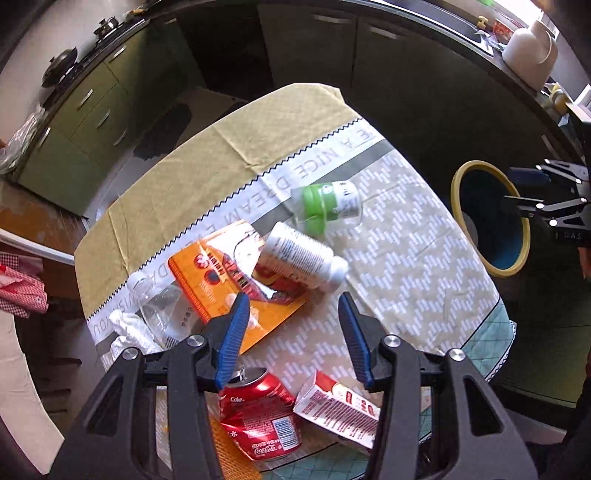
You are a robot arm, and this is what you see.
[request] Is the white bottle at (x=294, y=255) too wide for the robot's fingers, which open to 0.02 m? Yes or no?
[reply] yes
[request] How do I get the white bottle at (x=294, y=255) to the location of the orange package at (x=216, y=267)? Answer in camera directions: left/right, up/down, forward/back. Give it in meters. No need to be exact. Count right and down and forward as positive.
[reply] [-0.08, 0.01, 0.01]
